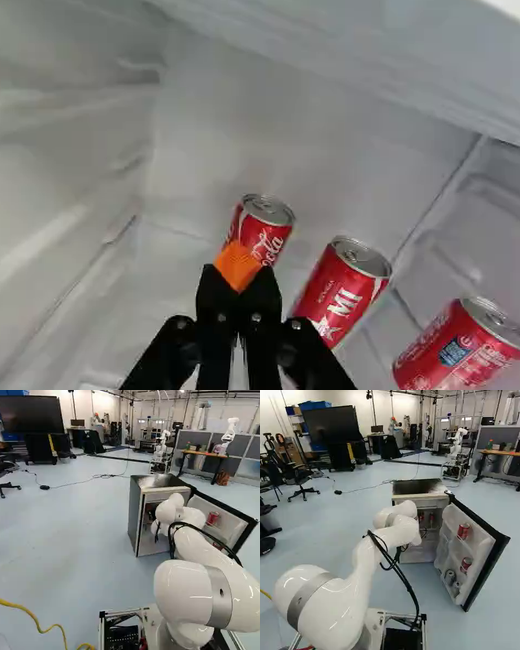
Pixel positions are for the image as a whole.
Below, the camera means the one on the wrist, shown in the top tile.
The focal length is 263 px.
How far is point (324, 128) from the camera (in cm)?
30.0
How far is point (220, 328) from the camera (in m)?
0.12
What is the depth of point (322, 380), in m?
0.10
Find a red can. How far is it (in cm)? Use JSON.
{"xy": [263, 222], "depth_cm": 22.8}
